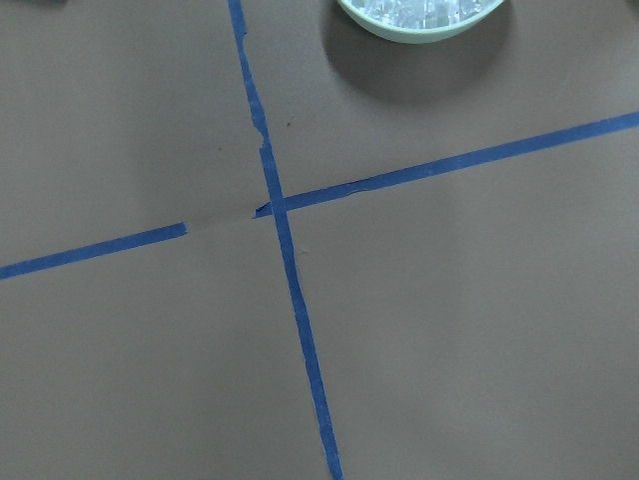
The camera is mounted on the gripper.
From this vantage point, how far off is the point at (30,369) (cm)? 35.6
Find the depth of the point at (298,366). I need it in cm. 33.8
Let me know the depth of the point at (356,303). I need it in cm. 33.5
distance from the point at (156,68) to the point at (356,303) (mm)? 234
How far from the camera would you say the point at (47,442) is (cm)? 35.3
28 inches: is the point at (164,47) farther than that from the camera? no
